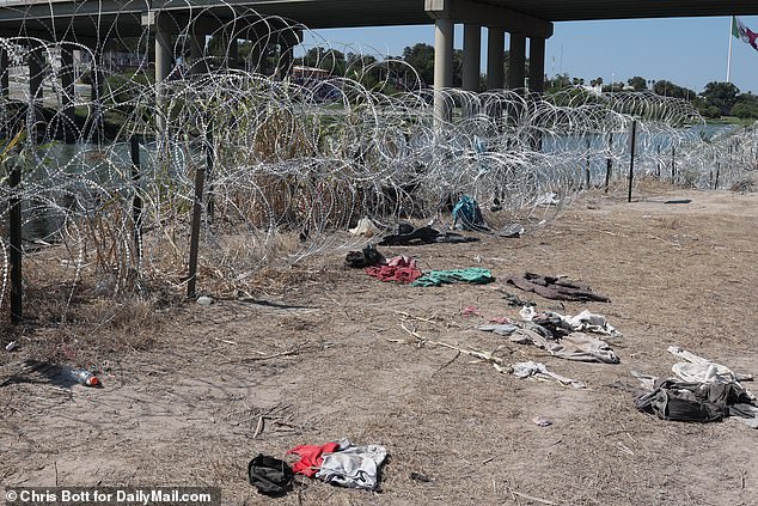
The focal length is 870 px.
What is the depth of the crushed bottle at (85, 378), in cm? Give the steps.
Edges: (69, 374), (102, 382)
Real size: about 19.8 cm
Size in pixels = sqrt((102 - 69)^2 + (382 - 374)^2) = 34 px
Depth = focal length * real size / size in pixels = 870 * 19.8 / 34 = 506.6 cm
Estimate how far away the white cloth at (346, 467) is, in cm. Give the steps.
Edges: (322, 457), (382, 466)
Real size: about 28.7 cm
Size in pixels = sqrt((382 - 322)^2 + (466 - 457)^2) = 61 px
Depth = focal length * real size / size in pixels = 870 * 28.7 / 61 = 409.3 cm
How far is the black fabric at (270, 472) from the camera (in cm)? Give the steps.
Edges: (247, 475), (294, 475)
Real size: about 21.2 cm
Size in pixels = 294 - 247 = 47 px
Depth = focal length * real size / size in pixels = 870 * 21.2 / 47 = 392.4 cm
